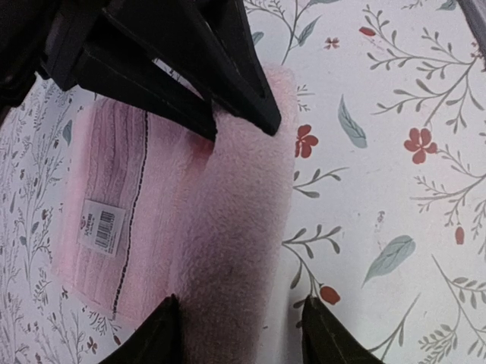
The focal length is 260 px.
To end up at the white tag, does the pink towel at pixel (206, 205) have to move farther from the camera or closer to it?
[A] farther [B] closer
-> A
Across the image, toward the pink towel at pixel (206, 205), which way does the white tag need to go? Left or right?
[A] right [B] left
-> A
